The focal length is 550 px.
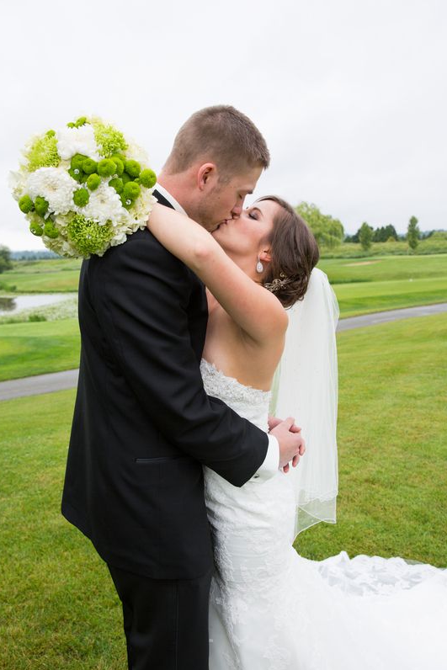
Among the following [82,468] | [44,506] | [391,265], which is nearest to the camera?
[82,468]

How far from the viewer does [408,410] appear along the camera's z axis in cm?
913

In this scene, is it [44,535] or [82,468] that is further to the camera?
[44,535]

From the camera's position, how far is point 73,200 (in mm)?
1943

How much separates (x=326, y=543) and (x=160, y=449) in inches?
134

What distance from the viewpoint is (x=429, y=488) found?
6.10m

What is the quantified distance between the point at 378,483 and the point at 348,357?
9.39m

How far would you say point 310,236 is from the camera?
292 cm

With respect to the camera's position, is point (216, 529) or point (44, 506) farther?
point (44, 506)

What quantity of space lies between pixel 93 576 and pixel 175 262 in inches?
146

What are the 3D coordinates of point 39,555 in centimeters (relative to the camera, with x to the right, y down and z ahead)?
(-171, 205, 520)

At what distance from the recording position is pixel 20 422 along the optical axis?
11.0 m

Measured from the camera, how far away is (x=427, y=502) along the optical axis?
228 inches

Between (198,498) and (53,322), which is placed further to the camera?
(53,322)

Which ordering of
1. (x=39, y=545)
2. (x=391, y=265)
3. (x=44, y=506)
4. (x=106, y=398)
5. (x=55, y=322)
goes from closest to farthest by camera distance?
(x=106, y=398)
(x=39, y=545)
(x=44, y=506)
(x=55, y=322)
(x=391, y=265)

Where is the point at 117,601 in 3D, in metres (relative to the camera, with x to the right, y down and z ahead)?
(-0.84, 2.10, 4.40)

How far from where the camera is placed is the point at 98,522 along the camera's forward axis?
2.43m

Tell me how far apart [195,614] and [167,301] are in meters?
1.32

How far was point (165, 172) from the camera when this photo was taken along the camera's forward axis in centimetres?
255

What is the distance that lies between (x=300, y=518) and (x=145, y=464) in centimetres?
229

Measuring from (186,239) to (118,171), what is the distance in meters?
0.35

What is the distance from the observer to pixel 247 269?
9.99 feet

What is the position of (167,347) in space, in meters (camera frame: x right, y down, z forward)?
(-0.21, 0.04, 2.05)
